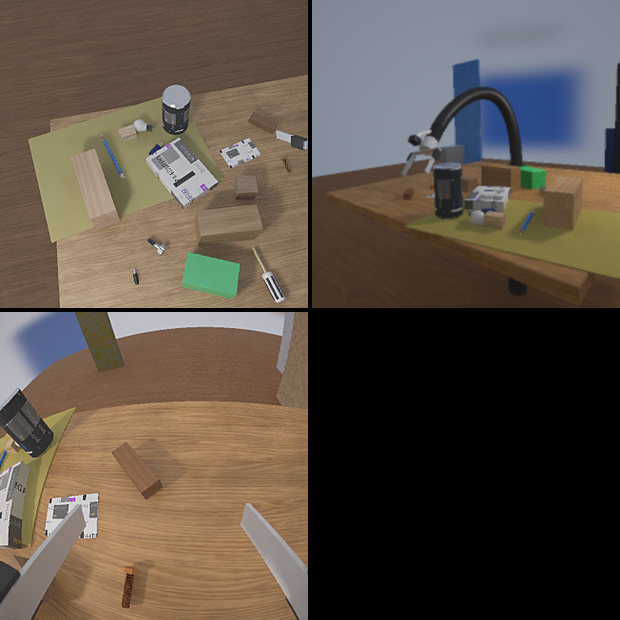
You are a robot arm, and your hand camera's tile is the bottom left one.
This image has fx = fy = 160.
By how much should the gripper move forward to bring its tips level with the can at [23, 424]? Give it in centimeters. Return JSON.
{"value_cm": 10.5}
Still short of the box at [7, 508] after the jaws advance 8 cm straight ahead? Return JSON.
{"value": false}
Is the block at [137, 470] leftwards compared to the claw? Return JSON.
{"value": true}
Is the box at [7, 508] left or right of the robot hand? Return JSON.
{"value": "left"}
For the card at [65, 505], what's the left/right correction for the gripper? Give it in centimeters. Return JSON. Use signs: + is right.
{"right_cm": -12.5}
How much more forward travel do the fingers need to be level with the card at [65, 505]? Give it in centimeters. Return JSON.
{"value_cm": 7.2}
